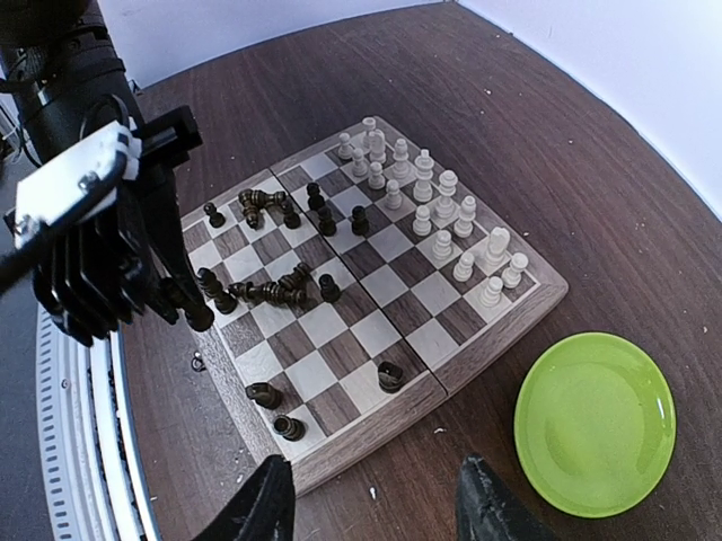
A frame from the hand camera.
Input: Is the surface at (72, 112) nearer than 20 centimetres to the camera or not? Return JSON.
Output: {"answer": true}
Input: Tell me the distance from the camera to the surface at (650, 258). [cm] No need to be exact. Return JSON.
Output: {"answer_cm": 33}
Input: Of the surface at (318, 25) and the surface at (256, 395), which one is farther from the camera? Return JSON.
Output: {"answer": "surface at (318, 25)"}
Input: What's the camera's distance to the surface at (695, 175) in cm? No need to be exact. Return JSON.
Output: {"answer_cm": 38}
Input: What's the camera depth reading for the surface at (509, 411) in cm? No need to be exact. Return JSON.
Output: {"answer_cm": 27}
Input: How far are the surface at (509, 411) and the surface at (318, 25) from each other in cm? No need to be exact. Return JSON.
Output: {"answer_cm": 73}
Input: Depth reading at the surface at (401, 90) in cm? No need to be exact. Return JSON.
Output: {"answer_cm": 50}
